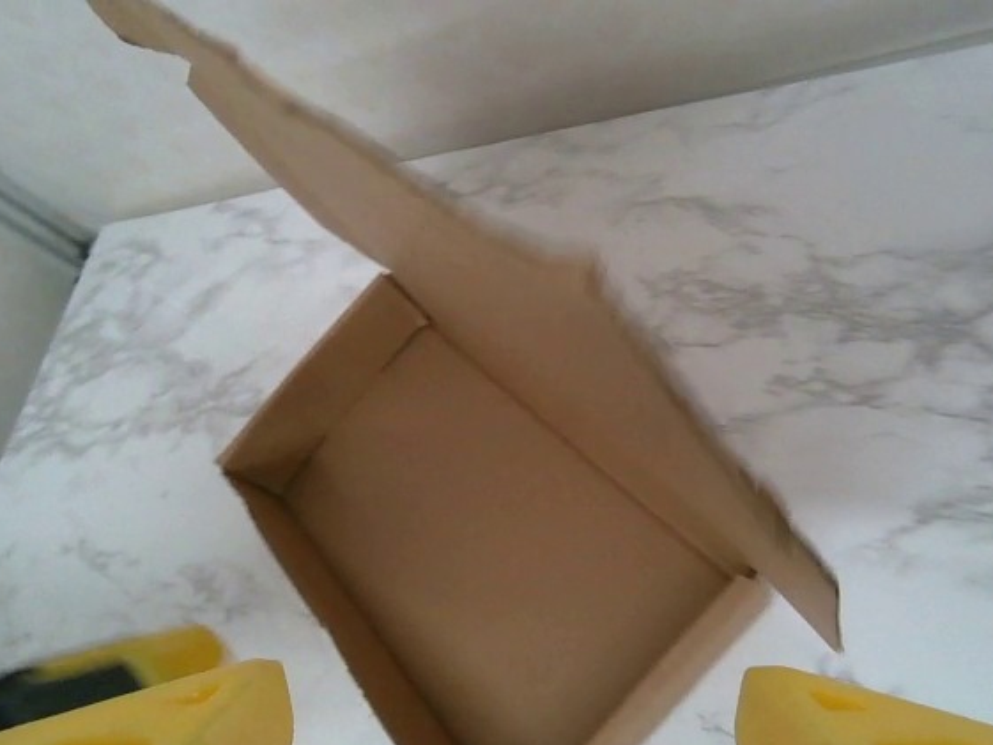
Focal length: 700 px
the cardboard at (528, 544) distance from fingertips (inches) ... 11.1
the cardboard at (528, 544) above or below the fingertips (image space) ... above
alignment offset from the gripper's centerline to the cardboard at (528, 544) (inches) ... 0.3 to the right, then 5.5 down
